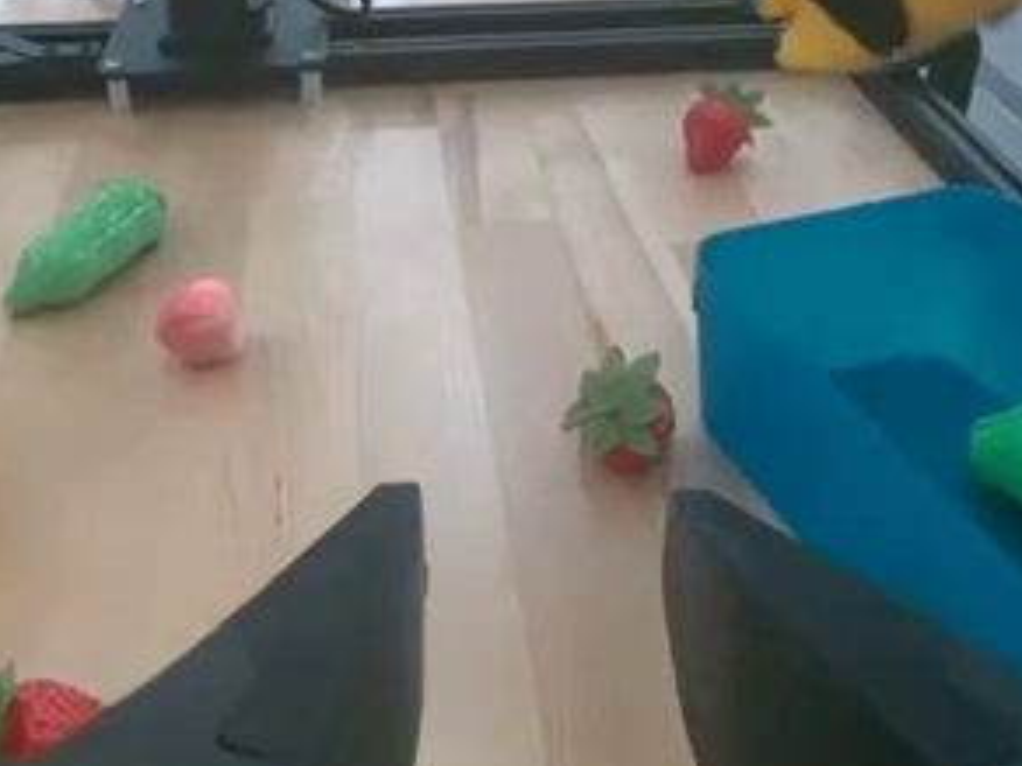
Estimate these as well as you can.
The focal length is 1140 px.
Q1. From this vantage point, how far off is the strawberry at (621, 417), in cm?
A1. I'd estimate 38.3cm.

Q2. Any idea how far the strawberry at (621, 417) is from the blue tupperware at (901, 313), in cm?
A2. It comes to 12.8cm.

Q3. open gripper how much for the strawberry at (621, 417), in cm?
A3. Looks like 3.3cm.

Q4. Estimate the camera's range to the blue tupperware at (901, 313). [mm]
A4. Roughly 429mm.

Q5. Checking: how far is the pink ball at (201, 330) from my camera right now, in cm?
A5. Its depth is about 43.1cm.

